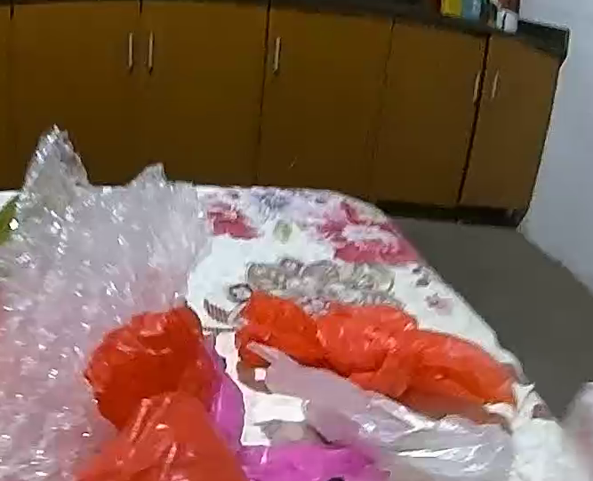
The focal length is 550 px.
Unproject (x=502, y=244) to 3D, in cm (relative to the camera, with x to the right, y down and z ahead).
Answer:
(80.7, -1.7, 203.0)

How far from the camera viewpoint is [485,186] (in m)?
2.08

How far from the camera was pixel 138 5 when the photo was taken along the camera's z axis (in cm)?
147.5

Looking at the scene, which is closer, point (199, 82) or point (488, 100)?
point (199, 82)

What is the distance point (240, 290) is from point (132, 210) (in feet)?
0.56

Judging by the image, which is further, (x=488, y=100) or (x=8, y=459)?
(x=488, y=100)

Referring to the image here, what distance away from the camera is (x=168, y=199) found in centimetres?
23.7

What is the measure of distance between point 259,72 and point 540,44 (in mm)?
1118

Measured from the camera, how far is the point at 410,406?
0.28 metres

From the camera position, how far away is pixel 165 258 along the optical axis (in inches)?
8.48

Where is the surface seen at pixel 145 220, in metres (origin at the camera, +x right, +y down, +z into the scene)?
(-0.060, -0.009, 0.215)

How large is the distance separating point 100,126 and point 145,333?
158.6cm

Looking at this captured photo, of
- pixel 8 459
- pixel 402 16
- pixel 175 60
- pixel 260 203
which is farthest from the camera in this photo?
pixel 402 16

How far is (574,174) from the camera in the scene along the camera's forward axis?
1.91 meters

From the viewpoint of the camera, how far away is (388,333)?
285mm

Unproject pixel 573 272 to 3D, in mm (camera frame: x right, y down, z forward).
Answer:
(1078, 66, 1916)

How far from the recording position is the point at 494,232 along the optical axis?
2132mm

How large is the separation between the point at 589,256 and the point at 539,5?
1.04m

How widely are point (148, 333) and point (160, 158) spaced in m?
1.61

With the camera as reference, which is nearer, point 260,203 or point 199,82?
point 260,203

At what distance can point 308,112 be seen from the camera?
1.77m

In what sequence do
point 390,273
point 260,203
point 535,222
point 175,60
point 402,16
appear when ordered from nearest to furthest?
point 390,273 < point 260,203 < point 175,60 < point 402,16 < point 535,222

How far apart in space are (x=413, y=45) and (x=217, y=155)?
0.78m
